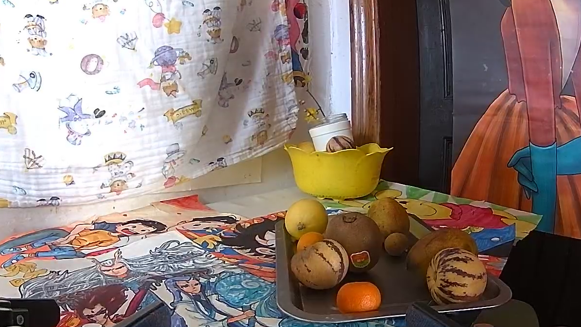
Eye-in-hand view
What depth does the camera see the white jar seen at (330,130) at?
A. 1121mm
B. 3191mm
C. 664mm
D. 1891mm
C
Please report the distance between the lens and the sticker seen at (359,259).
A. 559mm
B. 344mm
B
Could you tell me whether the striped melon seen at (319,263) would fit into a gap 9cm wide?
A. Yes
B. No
A
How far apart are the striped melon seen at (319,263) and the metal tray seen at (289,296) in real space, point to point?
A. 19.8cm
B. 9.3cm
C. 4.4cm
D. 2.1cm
C
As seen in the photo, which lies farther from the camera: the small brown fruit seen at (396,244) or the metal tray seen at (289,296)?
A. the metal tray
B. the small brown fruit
B
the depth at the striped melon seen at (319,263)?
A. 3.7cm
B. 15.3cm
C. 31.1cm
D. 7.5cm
C
